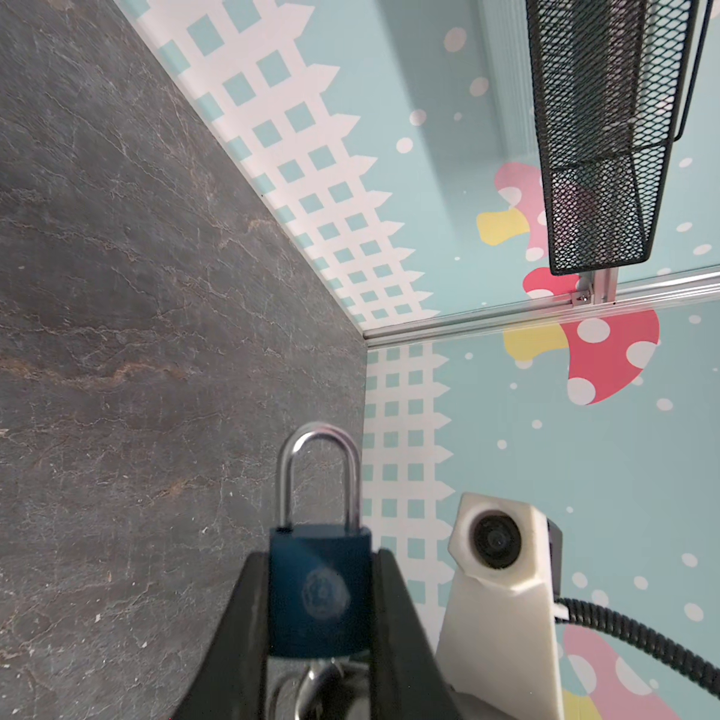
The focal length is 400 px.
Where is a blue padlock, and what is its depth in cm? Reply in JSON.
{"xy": [320, 556], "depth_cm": 8.9}
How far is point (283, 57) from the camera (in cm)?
45.1
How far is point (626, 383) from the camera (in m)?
0.644
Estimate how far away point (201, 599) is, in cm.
37.9
